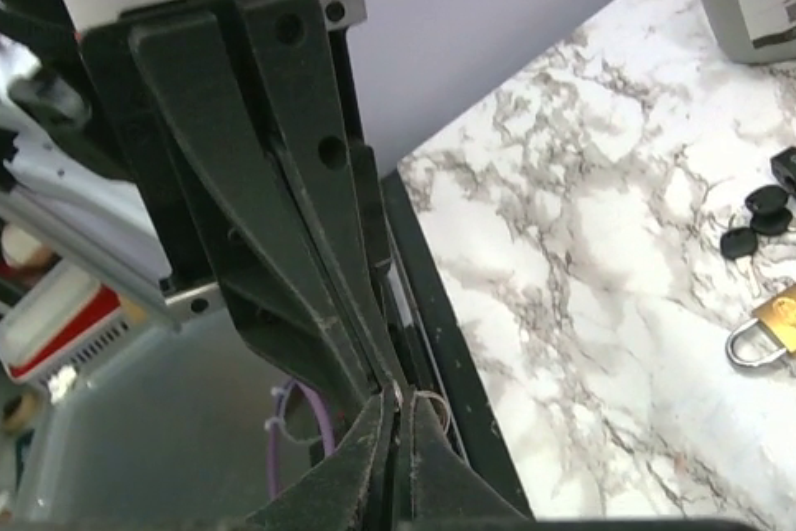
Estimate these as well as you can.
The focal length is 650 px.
### For moving the small brass padlock to the small key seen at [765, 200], state the direction in the image: up or down.
Up.

### To get the small brass padlock to the horizontal middle of the wrist-camera image, which way does it need to be moved sideways?
Left.

### is the gripper right of the small key? Answer yes or no.
No.

### Looking at this image, if the gripper moves 0.2 metres forward, will the fingertips travel beyond the small brass padlock? Answer yes or no.
Yes.

